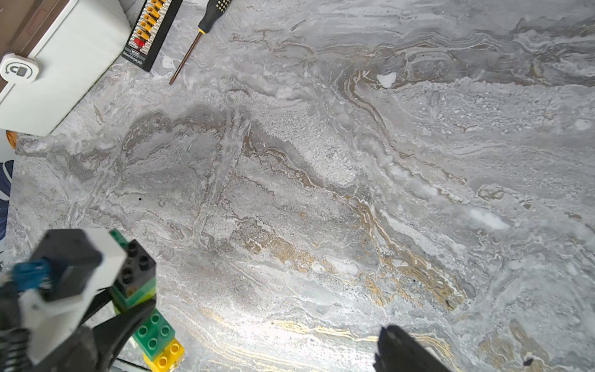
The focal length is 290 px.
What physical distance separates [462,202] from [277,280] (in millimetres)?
229

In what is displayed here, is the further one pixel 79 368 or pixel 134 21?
pixel 134 21

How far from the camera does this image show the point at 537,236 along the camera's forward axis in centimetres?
33.7

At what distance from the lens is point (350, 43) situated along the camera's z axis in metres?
0.400

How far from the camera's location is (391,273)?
0.364 meters

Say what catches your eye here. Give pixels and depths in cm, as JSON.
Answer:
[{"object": "long dark-green brick", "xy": [155, 329], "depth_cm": 28.1}]

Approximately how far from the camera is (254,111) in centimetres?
42.7

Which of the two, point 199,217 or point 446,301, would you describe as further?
point 199,217

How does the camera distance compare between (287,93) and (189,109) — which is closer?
(287,93)

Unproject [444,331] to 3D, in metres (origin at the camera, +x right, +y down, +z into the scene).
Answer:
(0.149, 0.143, 0.347)

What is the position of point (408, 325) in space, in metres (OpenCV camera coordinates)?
(0.116, 0.144, 0.355)

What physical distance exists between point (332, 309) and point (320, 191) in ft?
0.446

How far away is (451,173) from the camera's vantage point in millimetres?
359

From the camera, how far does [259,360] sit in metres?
0.390

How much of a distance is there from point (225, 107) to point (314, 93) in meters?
0.137

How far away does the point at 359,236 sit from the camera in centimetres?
37.5

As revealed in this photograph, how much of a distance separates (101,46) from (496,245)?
0.642 m

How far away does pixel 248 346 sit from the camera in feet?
1.295
